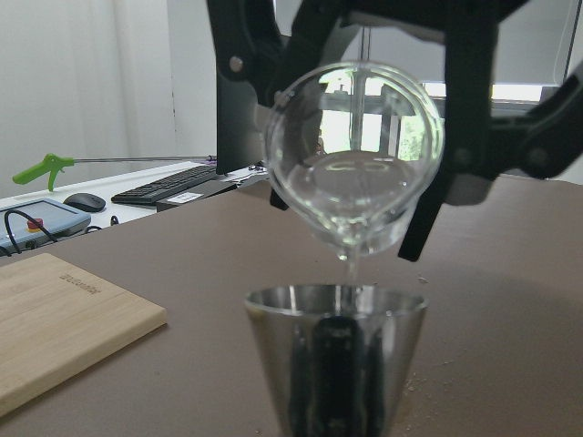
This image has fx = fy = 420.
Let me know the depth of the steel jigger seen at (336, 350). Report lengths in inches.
The depth of the steel jigger seen at (336, 350) is 3.9in.
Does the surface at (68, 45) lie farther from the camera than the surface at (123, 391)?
Yes.
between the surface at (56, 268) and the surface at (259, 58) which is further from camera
Of the surface at (56, 268) and the surface at (259, 58), the more remote from the camera is the surface at (56, 268).
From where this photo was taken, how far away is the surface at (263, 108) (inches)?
From where the picture was taken, the surface at (263, 108) is about 5.7in away.
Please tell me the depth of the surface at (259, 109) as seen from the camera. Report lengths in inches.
The depth at the surface at (259, 109) is 5.8in.
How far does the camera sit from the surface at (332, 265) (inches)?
The range from the camera to the surface at (332, 265) is 22.9in.
